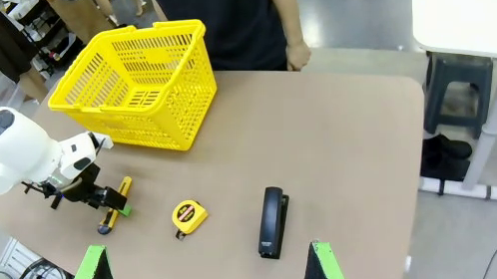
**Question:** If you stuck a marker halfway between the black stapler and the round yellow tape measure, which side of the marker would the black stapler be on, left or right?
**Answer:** right

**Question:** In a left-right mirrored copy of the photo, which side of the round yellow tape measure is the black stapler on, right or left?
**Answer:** left

